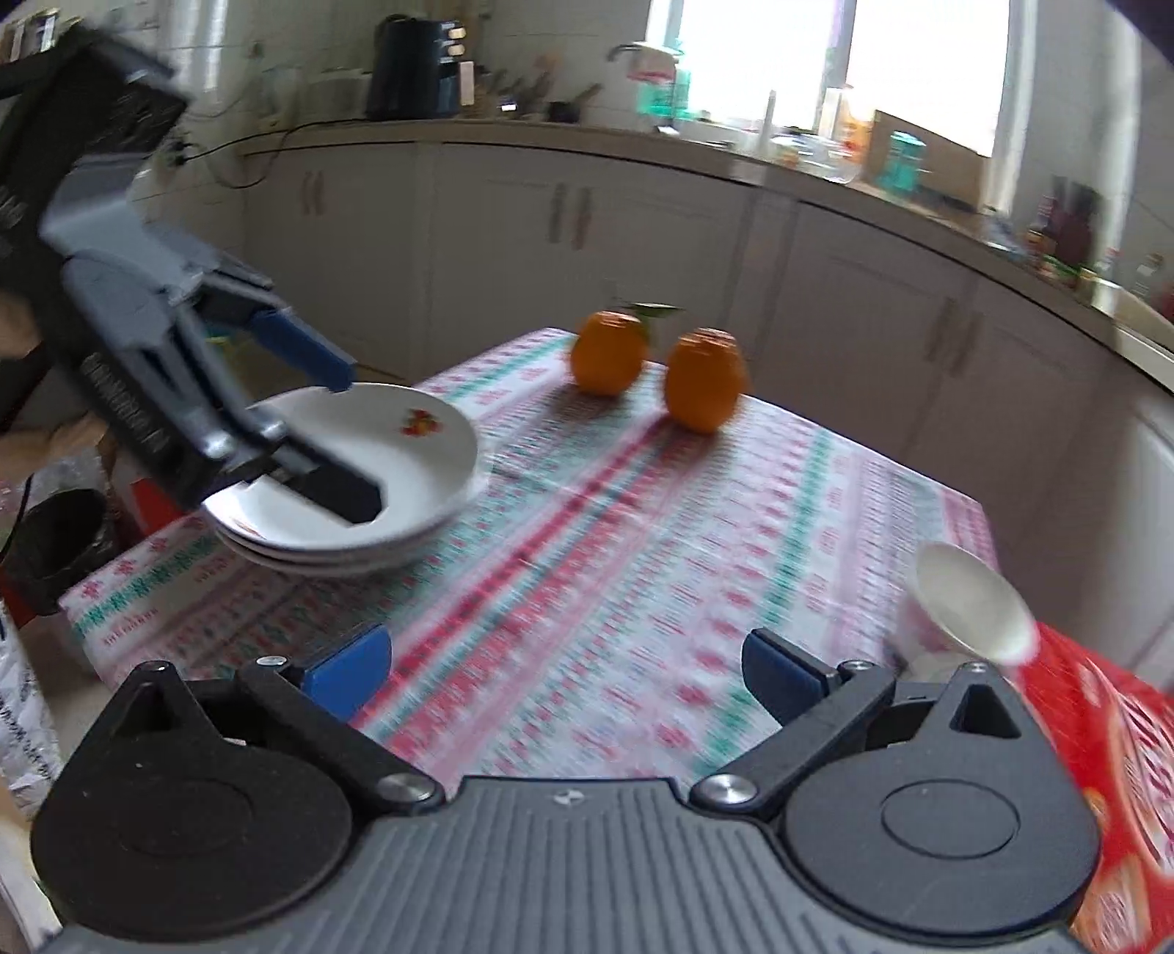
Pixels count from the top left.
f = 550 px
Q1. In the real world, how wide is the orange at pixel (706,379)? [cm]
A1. Measured across, the orange at pixel (706,379) comes to 7.1 centimeters.

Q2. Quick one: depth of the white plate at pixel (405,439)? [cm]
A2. In this image, the depth of the white plate at pixel (405,439) is roughly 37.9 centimeters.

